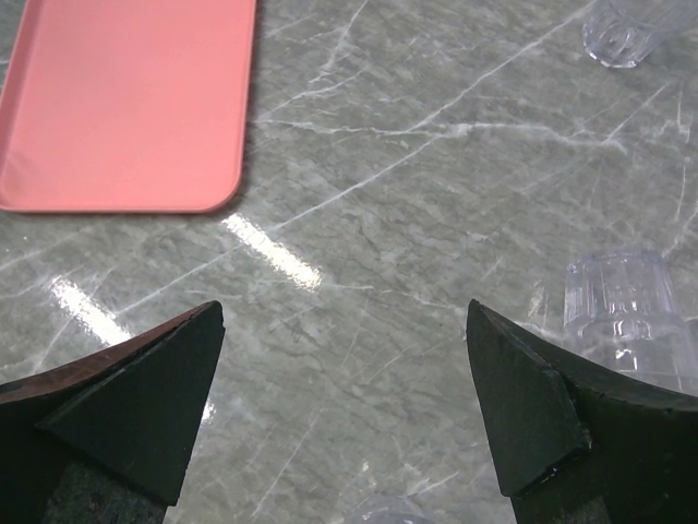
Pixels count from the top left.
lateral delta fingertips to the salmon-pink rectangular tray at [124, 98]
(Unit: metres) Approximately 0.212 m left.
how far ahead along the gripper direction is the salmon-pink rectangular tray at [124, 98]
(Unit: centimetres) 28.3 cm forward.
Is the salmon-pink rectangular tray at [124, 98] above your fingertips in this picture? Yes.
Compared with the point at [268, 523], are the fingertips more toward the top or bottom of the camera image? The fingertips are nearer the top of the camera image than the point at [268, 523].
